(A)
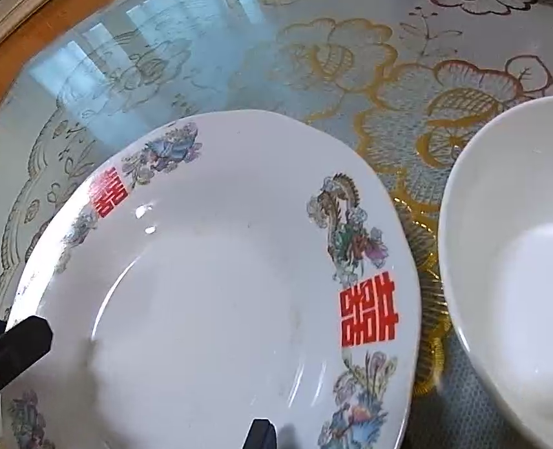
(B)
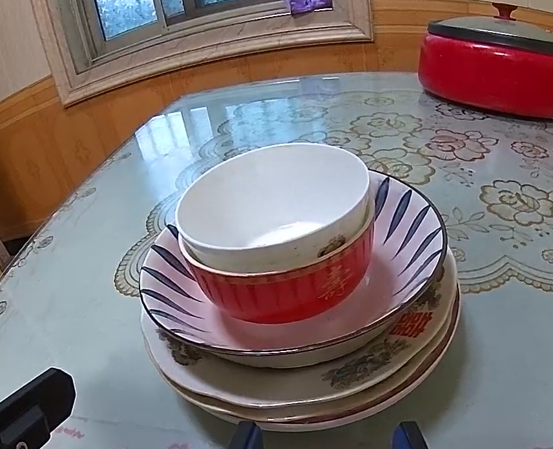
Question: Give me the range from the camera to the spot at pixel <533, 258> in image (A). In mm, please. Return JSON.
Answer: {"estimate_mm": 124}

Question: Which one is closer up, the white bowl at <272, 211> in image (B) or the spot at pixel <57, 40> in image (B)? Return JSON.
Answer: {"estimate": "white bowl at <272, 211> in image (B)"}

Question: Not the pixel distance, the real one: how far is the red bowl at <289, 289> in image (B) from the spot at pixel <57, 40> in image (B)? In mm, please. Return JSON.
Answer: {"estimate_mm": 1910}

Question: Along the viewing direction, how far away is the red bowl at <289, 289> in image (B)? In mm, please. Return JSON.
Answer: {"estimate_mm": 192}

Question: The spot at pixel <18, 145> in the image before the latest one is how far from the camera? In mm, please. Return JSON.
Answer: {"estimate_mm": 371}

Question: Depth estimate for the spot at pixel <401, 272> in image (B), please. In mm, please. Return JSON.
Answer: {"estimate_mm": 233}

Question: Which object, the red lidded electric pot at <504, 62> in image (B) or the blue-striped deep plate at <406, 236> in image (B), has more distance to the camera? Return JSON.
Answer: {"estimate": "red lidded electric pot"}

